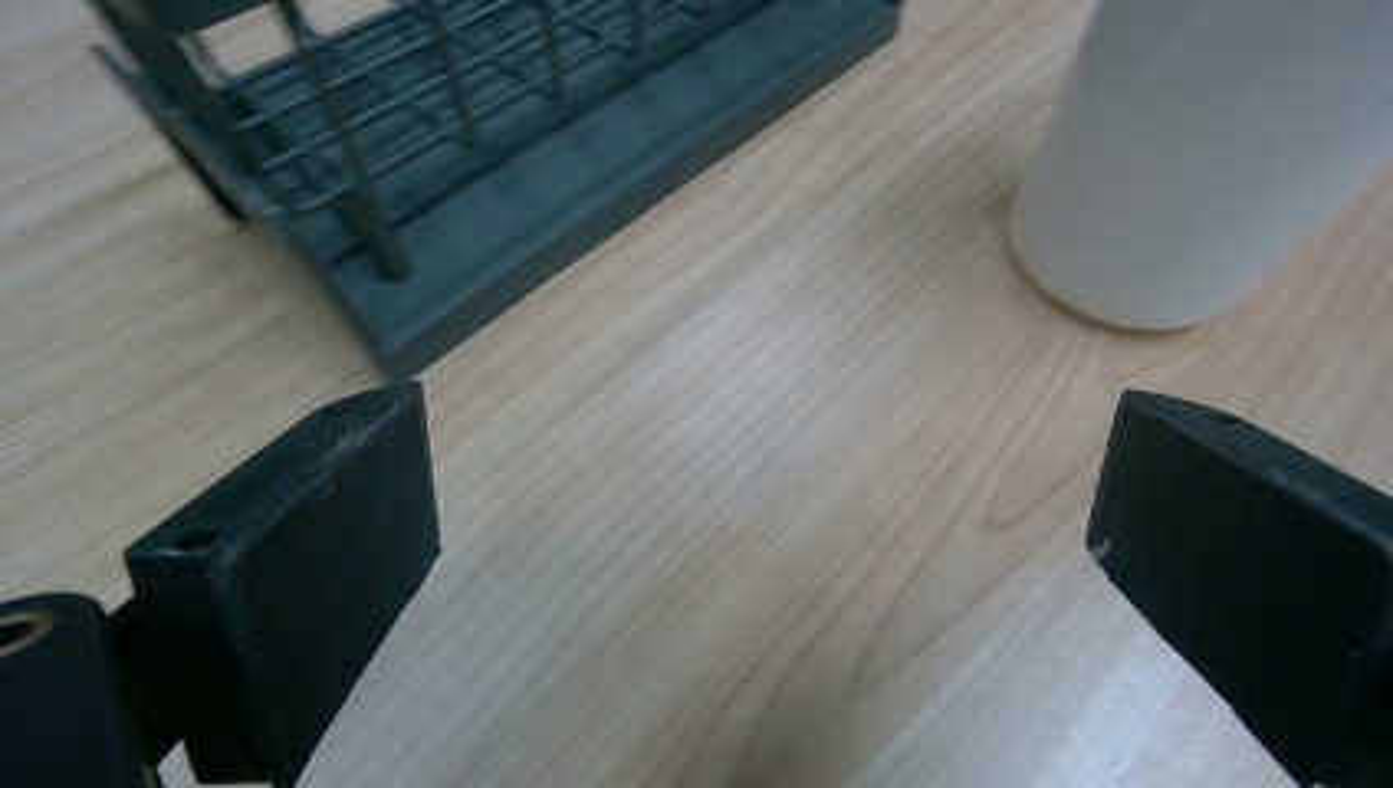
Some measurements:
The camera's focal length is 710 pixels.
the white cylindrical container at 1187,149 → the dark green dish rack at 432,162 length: 18.3 centimetres
